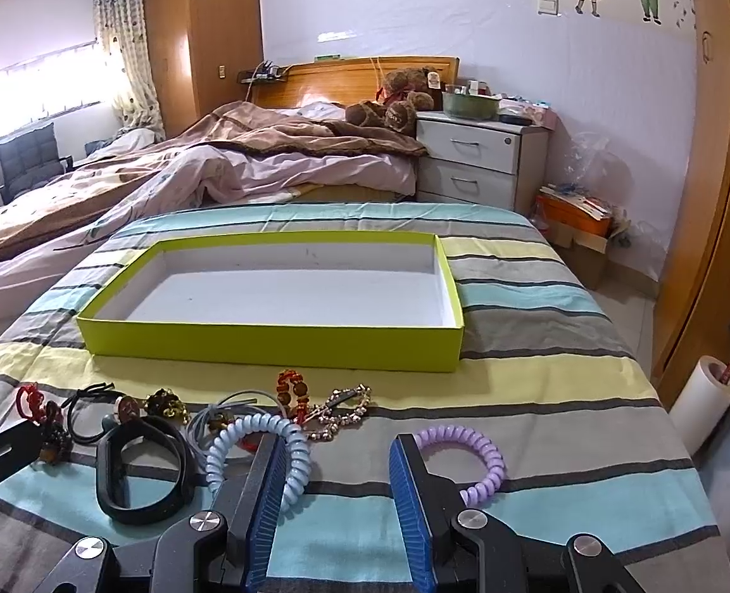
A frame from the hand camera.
Which of pixel (130, 267) and pixel (440, 108) is at the front, depth-wise?
Should be pixel (130, 267).
Does pixel (38, 112) appear closer to the camera than pixel (104, 211) in this picture? Write 1 for yes and 0 for no.
0
depth from camera for pixel (244, 114)
Roughly 2.00 metres from the viewpoint.
